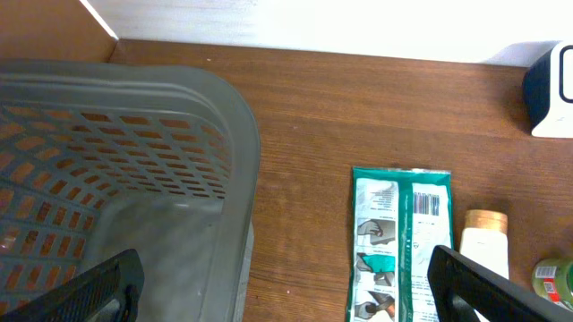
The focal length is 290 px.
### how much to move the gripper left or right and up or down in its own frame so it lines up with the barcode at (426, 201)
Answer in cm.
The sideways and vertical offset from the gripper's axis to the barcode at (426, 201) is 20.0 cm right and 16.3 cm down.

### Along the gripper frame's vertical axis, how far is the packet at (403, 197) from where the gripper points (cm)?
For the arm to point straight at the packet at (403, 197), its up/down shift in the tool frame is 16.1 cm down.

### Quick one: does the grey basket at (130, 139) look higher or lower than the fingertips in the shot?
The grey basket at (130, 139) is higher in the shot.

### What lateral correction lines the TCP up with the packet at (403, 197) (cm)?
My estimate is 16.9 cm right.

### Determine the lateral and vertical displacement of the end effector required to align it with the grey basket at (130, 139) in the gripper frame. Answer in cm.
The gripper should go 14.8 cm left and 2.8 cm down.

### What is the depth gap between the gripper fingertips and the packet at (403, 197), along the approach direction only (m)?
0.287 m from the fingertips.

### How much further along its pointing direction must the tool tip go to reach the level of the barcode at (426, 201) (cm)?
27.9 cm from the fingertips.

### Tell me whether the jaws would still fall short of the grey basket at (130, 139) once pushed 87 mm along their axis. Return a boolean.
true

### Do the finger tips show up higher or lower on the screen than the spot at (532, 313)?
In the 2D image, the finger tips appear higher than the spot at (532, 313).

